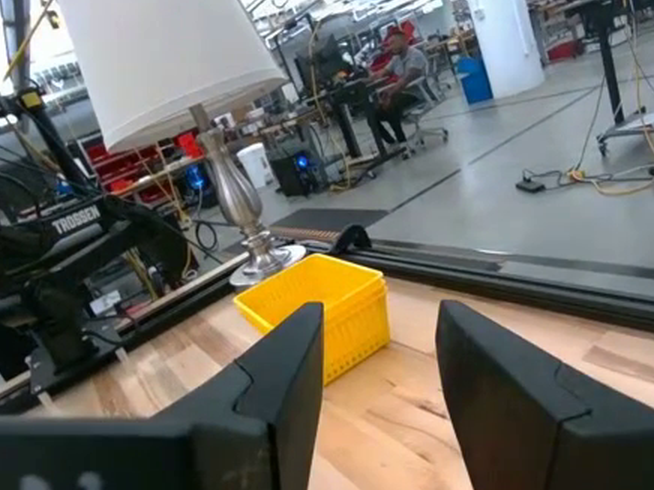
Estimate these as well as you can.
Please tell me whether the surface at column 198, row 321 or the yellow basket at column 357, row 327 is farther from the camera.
The surface at column 198, row 321 sits farther back.

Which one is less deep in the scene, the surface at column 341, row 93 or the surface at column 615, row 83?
the surface at column 615, row 83

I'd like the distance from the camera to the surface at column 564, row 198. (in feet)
About 9.2 feet.

